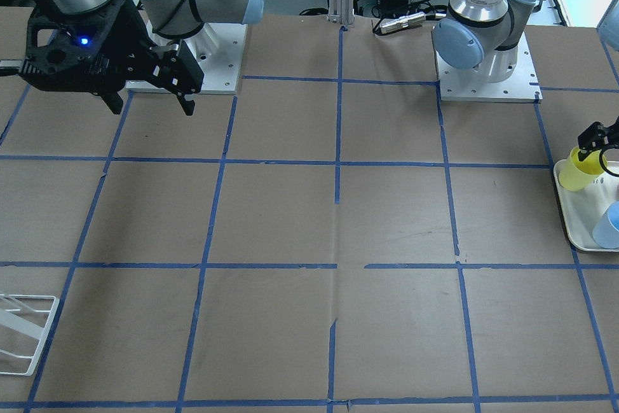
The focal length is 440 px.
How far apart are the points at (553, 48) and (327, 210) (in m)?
0.769
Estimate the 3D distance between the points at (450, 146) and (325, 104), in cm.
30.9
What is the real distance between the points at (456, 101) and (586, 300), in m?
0.531
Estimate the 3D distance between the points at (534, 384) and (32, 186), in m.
1.046
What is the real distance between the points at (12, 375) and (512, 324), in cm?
85.8
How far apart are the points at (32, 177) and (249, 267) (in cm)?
50.5
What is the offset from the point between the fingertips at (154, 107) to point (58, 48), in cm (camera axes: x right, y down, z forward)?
0.1, -1.6, -17.4
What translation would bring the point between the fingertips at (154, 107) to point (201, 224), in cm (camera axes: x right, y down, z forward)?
-6.1, 16.7, 31.5
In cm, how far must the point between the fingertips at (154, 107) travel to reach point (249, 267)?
37.3
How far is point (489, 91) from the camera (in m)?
1.081
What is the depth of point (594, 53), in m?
1.177
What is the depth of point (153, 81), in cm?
49.9
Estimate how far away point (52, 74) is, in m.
0.385
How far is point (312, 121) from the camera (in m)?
1.027
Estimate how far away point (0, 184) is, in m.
0.905
